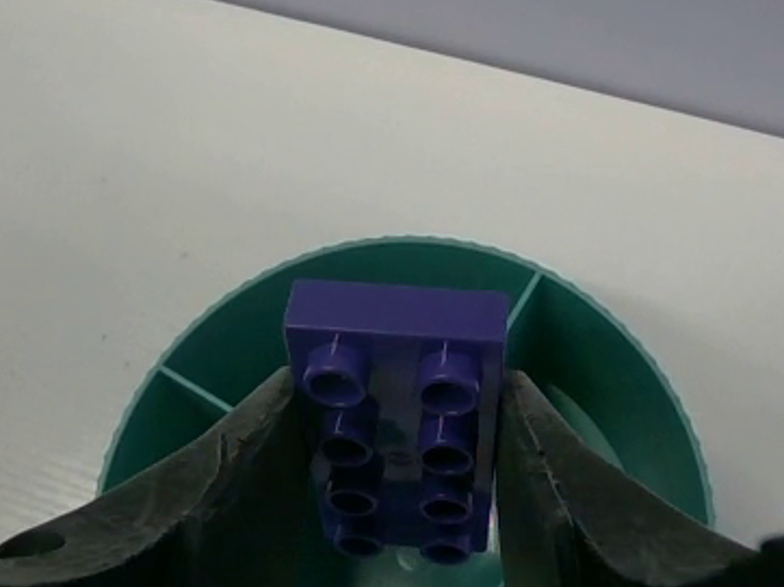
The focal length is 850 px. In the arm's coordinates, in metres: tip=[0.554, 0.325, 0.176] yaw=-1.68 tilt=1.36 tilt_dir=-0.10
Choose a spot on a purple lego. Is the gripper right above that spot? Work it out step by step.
Purple lego: at (399, 403)
Going straight down, the gripper lands at: (400, 390)
Error right in the image ≈ 0.002 m
Error up in the image ≈ -0.011 m
Image right, in the arm's axes = (cos(yaw), sin(yaw)) = (cos(-1.68), sin(-1.68)) = (-0.109, -0.994)
Image up, in the arm's axes = (-sin(yaw), cos(yaw)) = (0.994, -0.109)
Move = error right · image right + error up · image up = 0.002 · (-0.109, -0.994) + (-0.011) · (0.994, -0.109) = (-0.011, -0.001) m
Target = tip + move = (0.554, 0.325) + (-0.011, -0.001) = (0.543, 0.324) m
Distance to move = √((-0.011)² + (-0.001)²) = 0.011 m
Lined up (within 0.02 m)? 0.011 < 0.02, so yes
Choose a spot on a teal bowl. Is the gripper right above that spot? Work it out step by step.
Teal bowl: at (642, 382)
Going straight down, the gripper lands at: (400, 390)
Error right in the image ≈ 0.055 m
Error up in the image ≈ 0.027 m
Image right, in the arm's axes = (cos(yaw), sin(yaw)) = (cos(-1.68), sin(-1.68)) = (-0.109, -0.994)
Image up, in the arm's axes = (-sin(yaw), cos(yaw)) = (0.994, -0.109)
Move = error right · image right + error up · image up = 0.055 · (-0.109, -0.994) + 0.027 · (0.994, -0.109) = (0.021, -0.058) m
Target = tip + move = (0.554, 0.325) + (0.021, -0.058) = (0.575, 0.267) m
Distance to move = √(0.021² + (-0.058)²) = 0.062 m
Lined up (within 0.02 m)? 0.062 ≥ 0.02, so no
